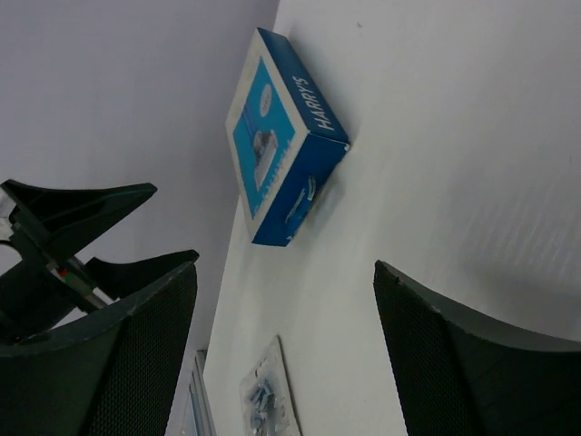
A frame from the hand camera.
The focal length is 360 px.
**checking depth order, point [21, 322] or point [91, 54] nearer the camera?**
point [21, 322]

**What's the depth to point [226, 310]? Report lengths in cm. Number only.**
46.2

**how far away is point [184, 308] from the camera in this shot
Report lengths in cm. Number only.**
12.8

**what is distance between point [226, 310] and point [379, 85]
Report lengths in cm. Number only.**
34.5

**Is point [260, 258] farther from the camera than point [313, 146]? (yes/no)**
yes

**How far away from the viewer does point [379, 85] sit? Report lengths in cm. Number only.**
21.6

